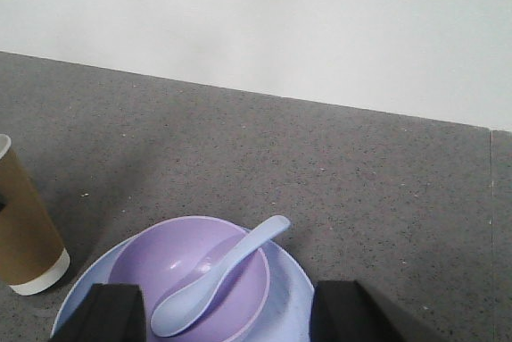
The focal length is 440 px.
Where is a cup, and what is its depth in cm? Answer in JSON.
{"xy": [5, 221], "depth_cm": 34.0}
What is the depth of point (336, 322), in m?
0.099
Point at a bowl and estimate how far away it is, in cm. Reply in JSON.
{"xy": [227, 304], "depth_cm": 39.5}
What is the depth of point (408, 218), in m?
0.472
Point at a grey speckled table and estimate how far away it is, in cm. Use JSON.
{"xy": [368, 184], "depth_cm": 51.2}
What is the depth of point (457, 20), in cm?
50.1
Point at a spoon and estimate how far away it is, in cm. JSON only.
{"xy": [208, 282], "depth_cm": 38.5}
